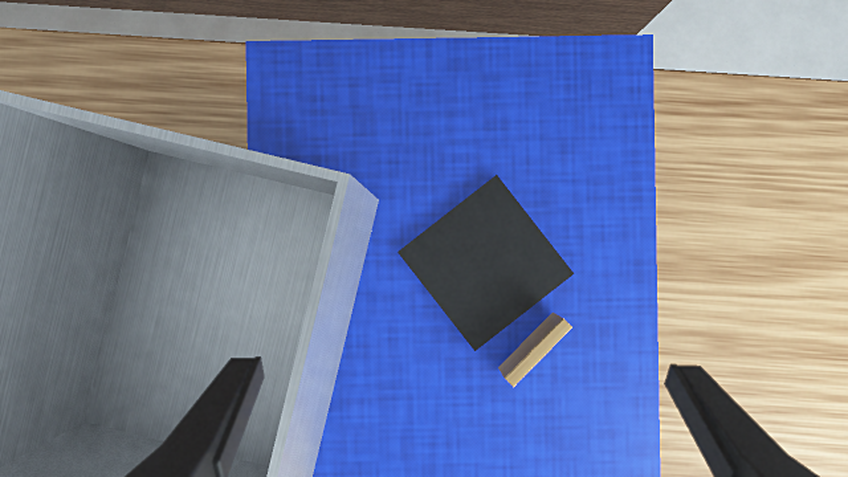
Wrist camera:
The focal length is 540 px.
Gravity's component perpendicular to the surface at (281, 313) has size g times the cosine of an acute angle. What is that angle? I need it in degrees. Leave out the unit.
0
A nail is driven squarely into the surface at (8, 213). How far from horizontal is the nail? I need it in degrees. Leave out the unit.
0
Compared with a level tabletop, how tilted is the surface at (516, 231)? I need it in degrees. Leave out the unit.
0
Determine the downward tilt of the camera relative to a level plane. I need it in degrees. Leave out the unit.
90
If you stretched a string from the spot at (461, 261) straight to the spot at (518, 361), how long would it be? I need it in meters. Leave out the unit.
0.09
